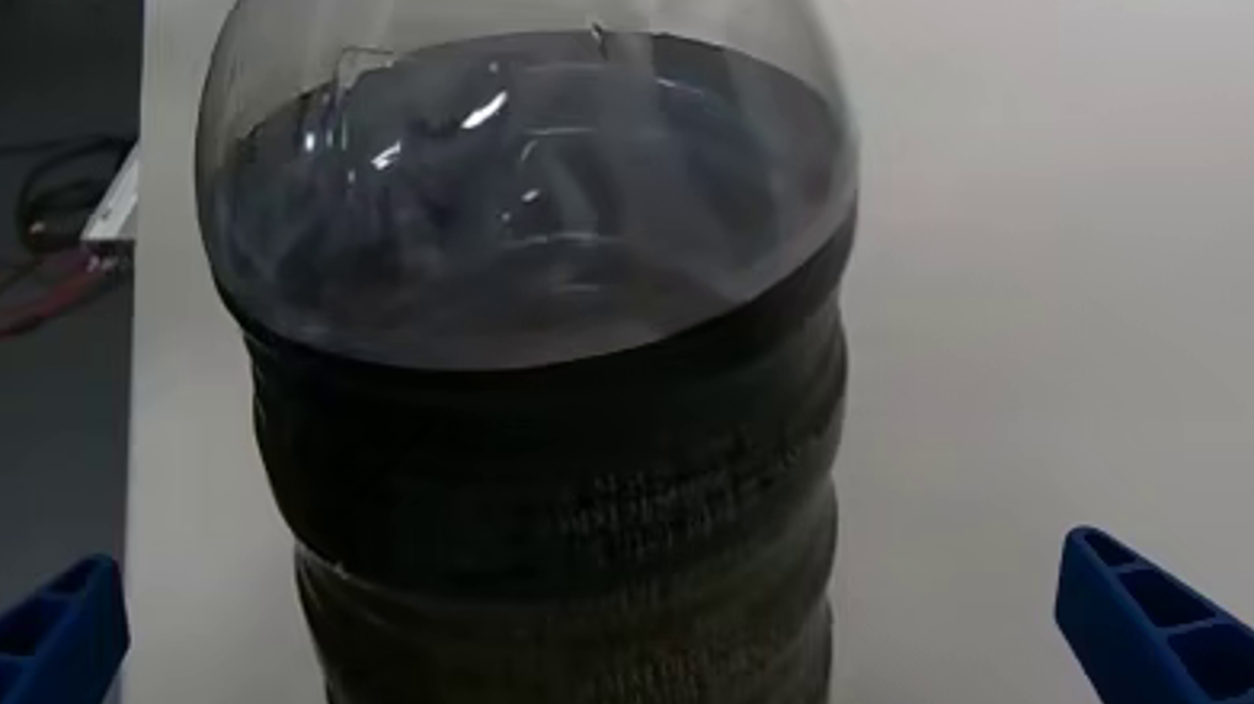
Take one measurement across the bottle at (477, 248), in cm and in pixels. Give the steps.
Actual size: about 6.2 cm
Opposite edges: (209, 248), (849, 248)
Size in pixels = 849 - 209 = 640 px
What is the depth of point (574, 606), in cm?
12.3
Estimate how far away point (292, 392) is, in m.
0.119
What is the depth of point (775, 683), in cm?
14.6
